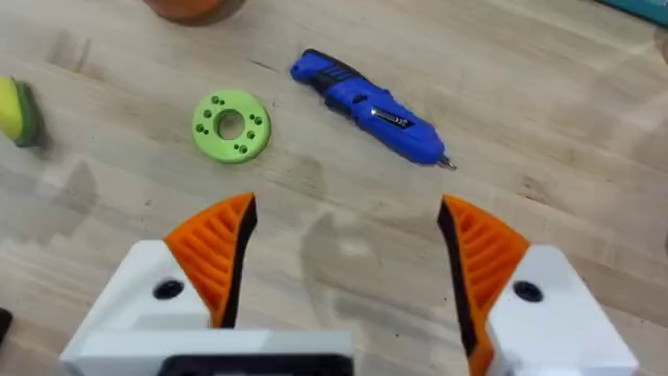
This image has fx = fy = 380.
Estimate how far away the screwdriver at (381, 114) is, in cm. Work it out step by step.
Actual span ≈ 22.0 cm
Endpoints: (298, 58), (450, 161)
Span in pixels = √((450 - 298)² + (161 - 58)²) = 184 px
Distance = focal length · actual span / span in pixels = 380 · 22.0 / 184 = 45.4 cm
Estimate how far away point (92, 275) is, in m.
0.447
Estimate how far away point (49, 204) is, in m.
0.455
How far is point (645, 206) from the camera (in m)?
0.466
